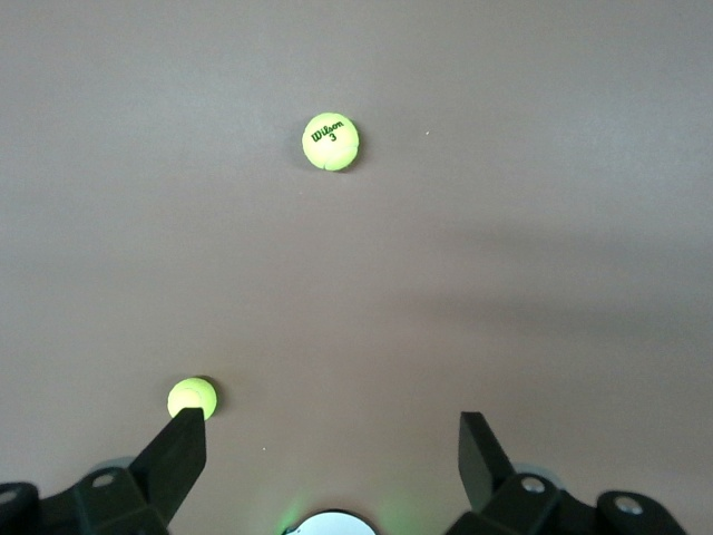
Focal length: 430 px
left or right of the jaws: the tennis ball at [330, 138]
left
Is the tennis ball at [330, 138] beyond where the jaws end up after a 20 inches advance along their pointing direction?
nope
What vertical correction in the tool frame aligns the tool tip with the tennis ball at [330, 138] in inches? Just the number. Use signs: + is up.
7.4
